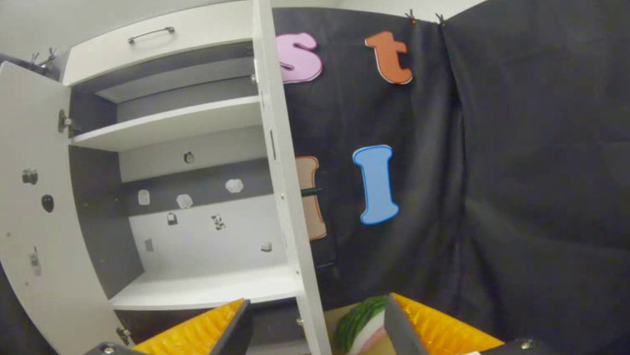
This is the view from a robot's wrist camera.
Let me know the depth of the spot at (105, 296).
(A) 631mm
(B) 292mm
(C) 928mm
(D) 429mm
D
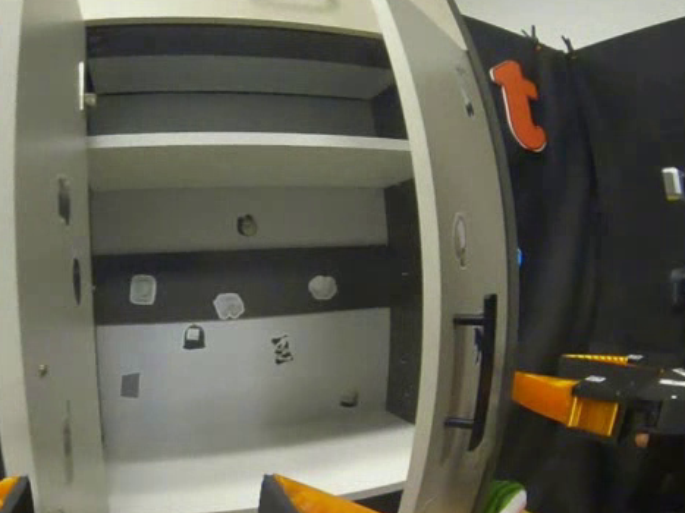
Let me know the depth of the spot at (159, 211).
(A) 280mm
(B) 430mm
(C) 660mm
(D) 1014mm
C
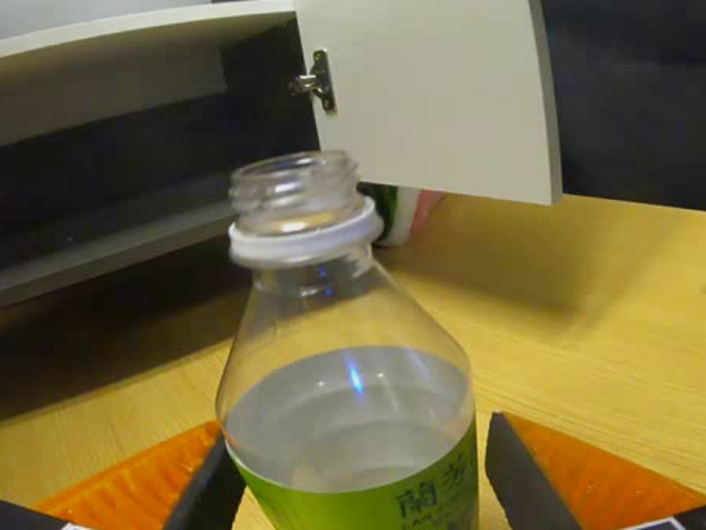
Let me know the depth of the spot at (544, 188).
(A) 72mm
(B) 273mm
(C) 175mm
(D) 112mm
B
